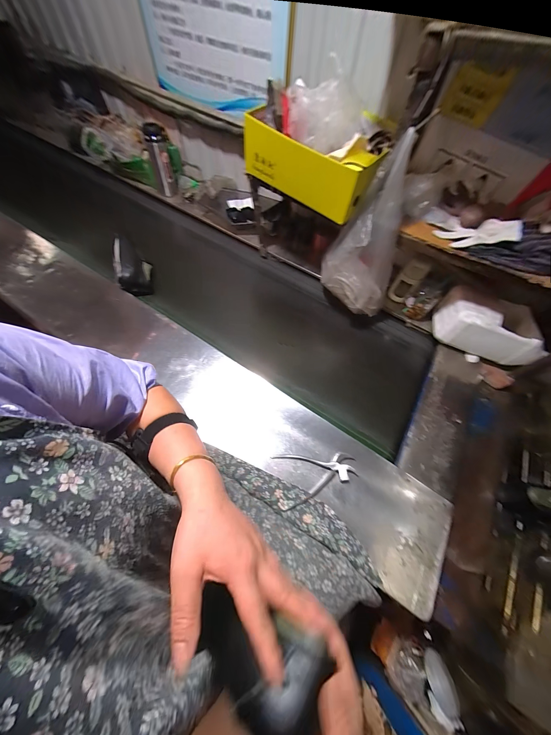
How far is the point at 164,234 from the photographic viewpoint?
1.060m

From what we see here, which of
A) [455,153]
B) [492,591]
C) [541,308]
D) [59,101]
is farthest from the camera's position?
[59,101]

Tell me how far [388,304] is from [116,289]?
89.5cm

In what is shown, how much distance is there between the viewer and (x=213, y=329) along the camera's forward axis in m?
0.768

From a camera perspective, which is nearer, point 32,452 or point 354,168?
point 32,452

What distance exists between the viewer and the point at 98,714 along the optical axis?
0.519 ft

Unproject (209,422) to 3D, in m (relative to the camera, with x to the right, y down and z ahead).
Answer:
(-0.158, 0.133, 0.569)

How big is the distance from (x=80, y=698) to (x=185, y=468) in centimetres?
15.7

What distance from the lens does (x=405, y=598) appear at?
1.437ft

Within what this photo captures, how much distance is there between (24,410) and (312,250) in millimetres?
1020

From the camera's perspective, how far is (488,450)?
667 millimetres

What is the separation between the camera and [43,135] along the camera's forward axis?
3.931ft

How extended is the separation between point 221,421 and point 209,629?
34.9cm

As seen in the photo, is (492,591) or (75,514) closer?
(75,514)

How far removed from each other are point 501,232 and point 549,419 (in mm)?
495

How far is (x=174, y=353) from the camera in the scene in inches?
25.85

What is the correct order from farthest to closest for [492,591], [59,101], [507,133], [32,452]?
[59,101] > [507,133] > [492,591] > [32,452]

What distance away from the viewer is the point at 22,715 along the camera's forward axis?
12.8cm

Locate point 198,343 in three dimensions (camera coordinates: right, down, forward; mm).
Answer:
(-216, -67, 670)

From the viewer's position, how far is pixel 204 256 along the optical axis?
1.016 meters

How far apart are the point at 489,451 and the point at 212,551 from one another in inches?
31.63

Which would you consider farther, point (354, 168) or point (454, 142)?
point (454, 142)

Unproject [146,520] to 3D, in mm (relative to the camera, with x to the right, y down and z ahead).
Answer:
(-152, 181, 280)
